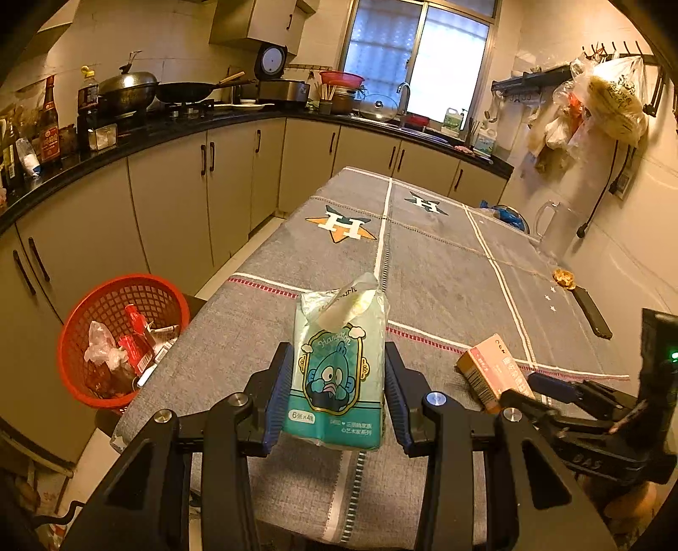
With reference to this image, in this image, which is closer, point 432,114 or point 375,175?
point 375,175

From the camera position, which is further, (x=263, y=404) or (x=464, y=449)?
(x=263, y=404)

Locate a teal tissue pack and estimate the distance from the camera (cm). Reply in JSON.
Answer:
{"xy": [339, 369], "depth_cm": 10.6}

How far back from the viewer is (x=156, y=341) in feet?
0.969

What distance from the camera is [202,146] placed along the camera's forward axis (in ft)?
2.695

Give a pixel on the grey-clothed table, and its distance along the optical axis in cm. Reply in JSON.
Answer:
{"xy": [424, 263], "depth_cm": 34.7}

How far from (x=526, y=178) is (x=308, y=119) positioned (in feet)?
4.335

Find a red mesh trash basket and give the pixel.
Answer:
(121,339)

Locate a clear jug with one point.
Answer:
(551, 229)

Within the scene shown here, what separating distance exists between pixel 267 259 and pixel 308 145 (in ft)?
4.793

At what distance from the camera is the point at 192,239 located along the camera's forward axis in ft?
3.247

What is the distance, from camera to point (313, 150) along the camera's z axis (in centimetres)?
148.9

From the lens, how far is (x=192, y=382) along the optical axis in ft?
0.517

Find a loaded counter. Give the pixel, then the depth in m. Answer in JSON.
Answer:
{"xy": [170, 127], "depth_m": 0.632}

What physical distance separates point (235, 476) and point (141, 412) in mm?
144

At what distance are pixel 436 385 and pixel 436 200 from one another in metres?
0.514

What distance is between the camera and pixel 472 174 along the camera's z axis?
4.358 feet

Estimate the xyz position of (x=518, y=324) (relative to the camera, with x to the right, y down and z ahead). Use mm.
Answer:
(245, 57, 288)

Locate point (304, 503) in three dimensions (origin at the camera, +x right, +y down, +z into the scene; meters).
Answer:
(-0.019, 0.132, 0.113)

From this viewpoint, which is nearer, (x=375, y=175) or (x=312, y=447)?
(x=312, y=447)

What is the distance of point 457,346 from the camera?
9.35 inches

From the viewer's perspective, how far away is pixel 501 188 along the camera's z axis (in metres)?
1.314
